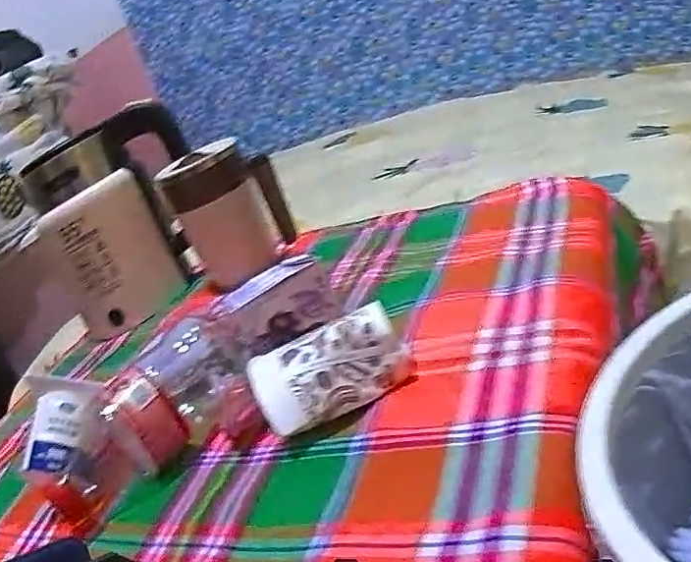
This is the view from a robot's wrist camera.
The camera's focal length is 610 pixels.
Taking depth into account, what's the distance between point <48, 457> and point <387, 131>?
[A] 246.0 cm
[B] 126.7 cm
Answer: [B] 126.7 cm
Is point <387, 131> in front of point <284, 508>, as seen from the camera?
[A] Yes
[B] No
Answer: [B] No
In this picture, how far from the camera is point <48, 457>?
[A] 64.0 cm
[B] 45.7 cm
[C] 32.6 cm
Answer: [C] 32.6 cm
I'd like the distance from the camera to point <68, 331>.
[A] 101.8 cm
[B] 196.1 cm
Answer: [A] 101.8 cm
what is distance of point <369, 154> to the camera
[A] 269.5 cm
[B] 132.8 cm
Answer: [B] 132.8 cm
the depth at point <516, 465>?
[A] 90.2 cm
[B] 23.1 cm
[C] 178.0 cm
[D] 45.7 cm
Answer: [B] 23.1 cm
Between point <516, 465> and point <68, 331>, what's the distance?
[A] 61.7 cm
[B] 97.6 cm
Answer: [B] 97.6 cm
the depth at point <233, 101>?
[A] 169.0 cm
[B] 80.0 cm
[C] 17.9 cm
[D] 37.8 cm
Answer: [A] 169.0 cm
